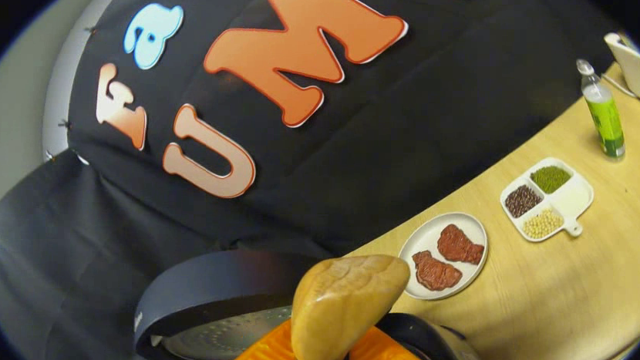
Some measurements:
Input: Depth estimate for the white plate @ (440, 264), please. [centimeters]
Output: 40 cm.
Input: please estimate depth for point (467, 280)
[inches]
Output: 12 in.
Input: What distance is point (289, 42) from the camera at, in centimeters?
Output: 43 cm.
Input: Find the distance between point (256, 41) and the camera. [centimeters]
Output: 43 cm.
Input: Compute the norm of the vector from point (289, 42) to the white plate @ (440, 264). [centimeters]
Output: 57 cm.
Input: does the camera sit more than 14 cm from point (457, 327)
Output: Yes.
